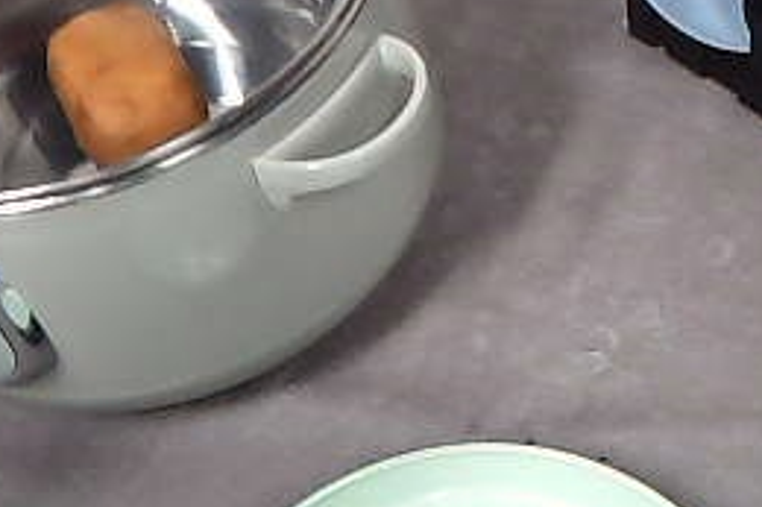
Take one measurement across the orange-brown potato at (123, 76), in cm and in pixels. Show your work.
True span ≈ 5.1 cm
Edge pixels: (62, 108), (177, 50)
Apparent span = √((177 − 62)² + (108 − 50)²) = 129 px
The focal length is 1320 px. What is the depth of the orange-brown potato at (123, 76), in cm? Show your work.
Depth = focal length × true span ÷ apparent span = 1320 × 5.1 ÷ 129 = 52.2 cm
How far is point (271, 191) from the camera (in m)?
0.449
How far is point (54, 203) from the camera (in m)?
0.427
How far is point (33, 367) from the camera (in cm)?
47.8
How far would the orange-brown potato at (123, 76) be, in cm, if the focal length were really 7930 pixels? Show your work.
Depth = focal length × true span ÷ apparent span = 7930 × 5.1 ÷ 129 = 313.5 cm
